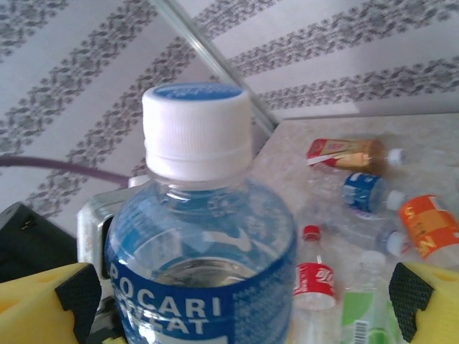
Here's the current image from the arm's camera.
Query: Would the white barcode label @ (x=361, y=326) be to the right of the fingers in this picture? Return JSON.
Result: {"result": true}
Query: the move from the white barcode label @ (x=361, y=326) to the white cap @ (x=397, y=198) in camera left/right, up/down, forward/back? Measure in centimetres. Count right and down and forward as positive. Return JSON.
Result: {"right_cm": 9.7, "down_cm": -13.7, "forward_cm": 10.9}
